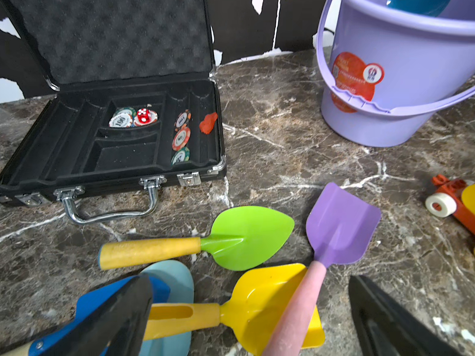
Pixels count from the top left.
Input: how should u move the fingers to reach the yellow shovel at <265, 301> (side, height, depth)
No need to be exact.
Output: 0.02 m to the right, 0.13 m down, 0.07 m forward
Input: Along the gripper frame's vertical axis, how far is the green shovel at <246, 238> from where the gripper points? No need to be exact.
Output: 0.10 m down
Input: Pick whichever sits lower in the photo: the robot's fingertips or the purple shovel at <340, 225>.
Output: The robot's fingertips
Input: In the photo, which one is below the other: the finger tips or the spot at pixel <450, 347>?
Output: The spot at pixel <450, 347>
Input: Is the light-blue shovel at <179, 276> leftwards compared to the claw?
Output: Yes
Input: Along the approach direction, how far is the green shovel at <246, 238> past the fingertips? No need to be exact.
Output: 0.13 m
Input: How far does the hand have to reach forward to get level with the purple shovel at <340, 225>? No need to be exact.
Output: 0.14 m
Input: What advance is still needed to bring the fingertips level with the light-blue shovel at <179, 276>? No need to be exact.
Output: 0.08 m
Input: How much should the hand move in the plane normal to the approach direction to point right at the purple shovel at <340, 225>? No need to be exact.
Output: 0.12 m to the right, 0.09 m down
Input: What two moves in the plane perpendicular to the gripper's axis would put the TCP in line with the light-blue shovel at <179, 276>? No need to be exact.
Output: 0.07 m to the left, 0.11 m down
